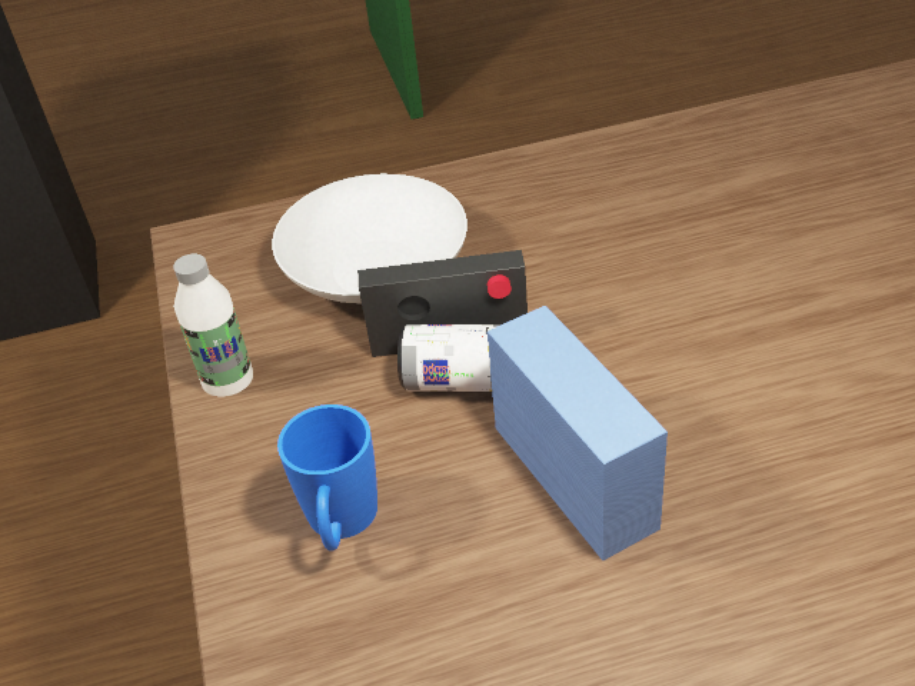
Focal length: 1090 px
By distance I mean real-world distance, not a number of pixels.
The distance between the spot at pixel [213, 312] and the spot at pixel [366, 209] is 29.9 centimeters.
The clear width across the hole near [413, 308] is 3.3 centimeters.
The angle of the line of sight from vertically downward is 46 deg.
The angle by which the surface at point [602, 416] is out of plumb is 90 deg.
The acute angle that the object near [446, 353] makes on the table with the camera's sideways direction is 6 deg.
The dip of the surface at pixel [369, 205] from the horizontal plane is 41 deg.
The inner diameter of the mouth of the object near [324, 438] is 7.1 centimeters.
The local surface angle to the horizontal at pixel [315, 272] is 33 deg.
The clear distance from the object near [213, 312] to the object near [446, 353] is 16.0 centimeters.
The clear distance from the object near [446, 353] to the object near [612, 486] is 1.2 centimeters.
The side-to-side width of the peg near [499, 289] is 2.3 centimeters.
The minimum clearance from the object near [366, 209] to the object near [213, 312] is 8.2 centimeters.
